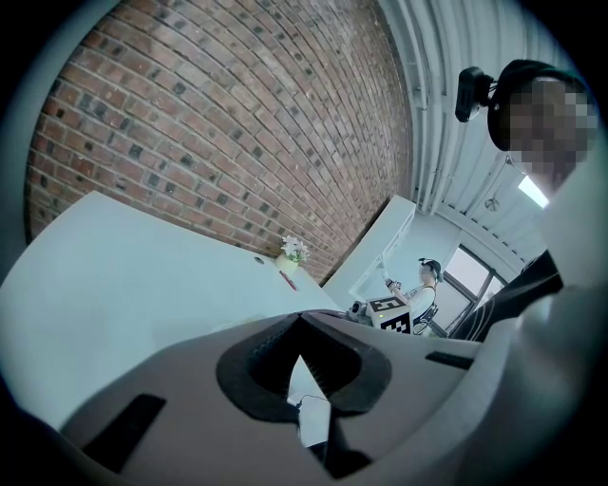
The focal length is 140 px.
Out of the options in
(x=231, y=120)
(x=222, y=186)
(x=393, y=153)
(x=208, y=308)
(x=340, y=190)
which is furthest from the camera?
(x=393, y=153)

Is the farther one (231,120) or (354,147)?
(354,147)

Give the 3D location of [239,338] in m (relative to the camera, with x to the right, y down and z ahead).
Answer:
(-0.036, 0.054, 0.068)

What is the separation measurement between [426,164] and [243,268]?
2.208 metres

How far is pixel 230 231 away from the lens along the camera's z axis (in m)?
0.610

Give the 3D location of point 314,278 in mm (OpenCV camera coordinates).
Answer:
(120, 370, 1440)

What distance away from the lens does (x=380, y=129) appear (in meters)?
0.802

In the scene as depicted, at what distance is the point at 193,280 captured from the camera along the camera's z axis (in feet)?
1.051

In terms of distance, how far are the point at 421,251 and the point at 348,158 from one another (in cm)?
221.3

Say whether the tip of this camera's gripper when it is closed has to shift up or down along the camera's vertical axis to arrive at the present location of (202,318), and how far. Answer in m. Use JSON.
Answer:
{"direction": "down", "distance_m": 0.115}

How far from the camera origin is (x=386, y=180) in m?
1.243

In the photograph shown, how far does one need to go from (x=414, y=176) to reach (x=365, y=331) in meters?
2.454

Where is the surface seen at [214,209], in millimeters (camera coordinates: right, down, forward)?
(-356, -134, 513)

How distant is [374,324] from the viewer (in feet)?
0.548

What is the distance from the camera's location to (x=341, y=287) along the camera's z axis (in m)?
1.422

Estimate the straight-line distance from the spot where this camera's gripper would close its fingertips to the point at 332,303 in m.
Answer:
0.817

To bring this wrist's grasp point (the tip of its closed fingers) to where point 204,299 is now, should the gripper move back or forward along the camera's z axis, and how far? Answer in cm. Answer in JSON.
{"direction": "forward", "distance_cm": 19.2}

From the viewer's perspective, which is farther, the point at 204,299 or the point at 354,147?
the point at 354,147

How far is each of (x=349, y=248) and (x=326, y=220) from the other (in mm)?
676

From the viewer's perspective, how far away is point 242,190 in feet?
1.788

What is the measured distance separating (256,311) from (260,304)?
4.1 cm

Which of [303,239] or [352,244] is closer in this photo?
[303,239]

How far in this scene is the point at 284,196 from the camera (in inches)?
27.00

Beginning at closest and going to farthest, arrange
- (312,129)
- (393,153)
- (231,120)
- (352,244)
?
(231,120), (312,129), (393,153), (352,244)

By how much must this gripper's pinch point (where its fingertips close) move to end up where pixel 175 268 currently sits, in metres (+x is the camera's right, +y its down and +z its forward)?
(-0.346, 0.014, 0.192)

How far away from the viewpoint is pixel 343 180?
882 mm

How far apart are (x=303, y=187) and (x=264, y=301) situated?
22.63 inches
